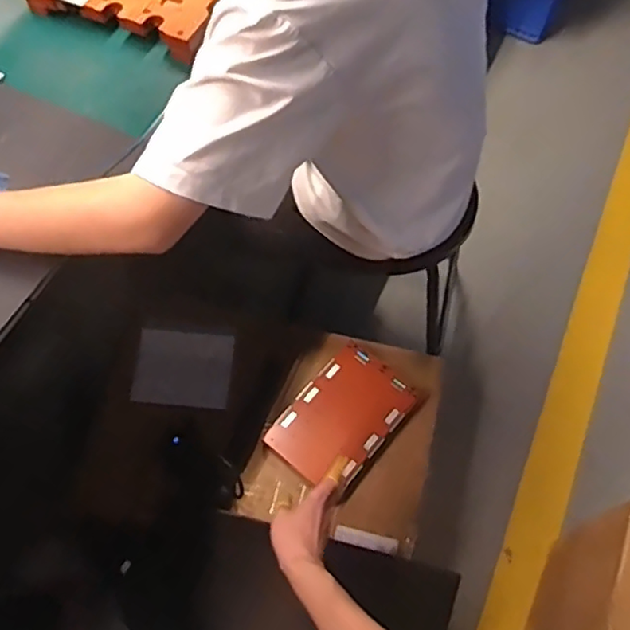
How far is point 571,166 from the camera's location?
162.8 cm

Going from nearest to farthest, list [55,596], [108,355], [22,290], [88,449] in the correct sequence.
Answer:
[22,290] → [55,596] → [88,449] → [108,355]

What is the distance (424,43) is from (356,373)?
2.017 feet

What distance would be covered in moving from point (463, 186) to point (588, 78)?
1304 millimetres

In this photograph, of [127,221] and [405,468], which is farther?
[405,468]

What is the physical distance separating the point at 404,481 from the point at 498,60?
1.418 meters

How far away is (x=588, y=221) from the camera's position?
154.7cm

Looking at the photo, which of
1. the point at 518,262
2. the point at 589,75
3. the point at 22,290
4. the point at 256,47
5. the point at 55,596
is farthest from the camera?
the point at 589,75

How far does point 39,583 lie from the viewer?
1025mm

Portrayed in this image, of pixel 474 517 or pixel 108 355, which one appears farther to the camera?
pixel 108 355

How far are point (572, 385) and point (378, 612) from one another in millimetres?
685

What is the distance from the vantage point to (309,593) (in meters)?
0.672

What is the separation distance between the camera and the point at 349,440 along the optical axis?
1.056 metres

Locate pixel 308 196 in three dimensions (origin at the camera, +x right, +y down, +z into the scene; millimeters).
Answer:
(-9, -167, 868)

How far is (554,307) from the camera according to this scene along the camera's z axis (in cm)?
143.2

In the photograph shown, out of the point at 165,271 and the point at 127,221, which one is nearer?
the point at 127,221

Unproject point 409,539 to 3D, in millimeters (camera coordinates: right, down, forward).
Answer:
(157, 372, 1017)

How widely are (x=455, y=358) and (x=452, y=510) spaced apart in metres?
0.368

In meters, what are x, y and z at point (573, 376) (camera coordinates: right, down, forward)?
(0.576, 0.137, 1.371)

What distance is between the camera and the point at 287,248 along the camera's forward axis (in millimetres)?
1229

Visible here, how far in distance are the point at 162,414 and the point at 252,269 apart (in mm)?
353

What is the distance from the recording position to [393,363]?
1.126 m

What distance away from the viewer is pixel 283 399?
113.4 centimetres
